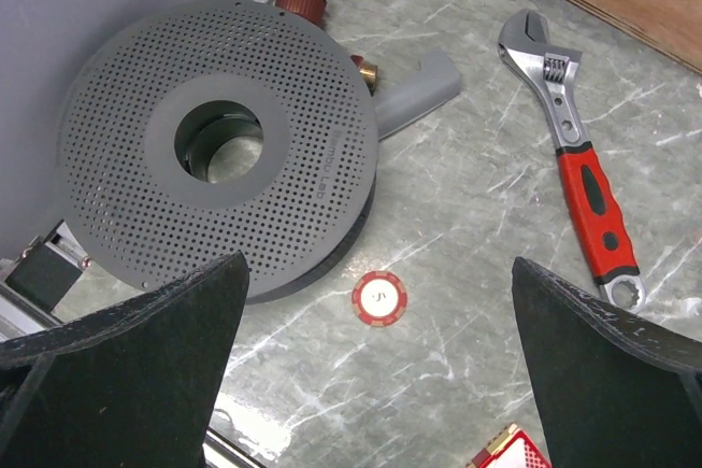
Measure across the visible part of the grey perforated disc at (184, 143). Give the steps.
True size ~ 19.5 cm
Edges: (61, 129), (374, 165)
Size in pixels = sqrt((374 - 61)**2 + (165 - 129)**2) = 315 px
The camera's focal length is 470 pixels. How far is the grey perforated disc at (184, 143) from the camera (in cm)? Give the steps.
Depth = focal length * true size / size in pixels = 470 * 19.5 / 315 = 29.1 cm
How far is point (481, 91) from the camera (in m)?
0.38
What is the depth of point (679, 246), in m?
0.36
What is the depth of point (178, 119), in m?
0.29
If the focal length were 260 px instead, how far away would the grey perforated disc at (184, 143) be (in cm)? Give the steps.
Depth = focal length * true size / size in pixels = 260 * 19.5 / 315 = 16.1 cm
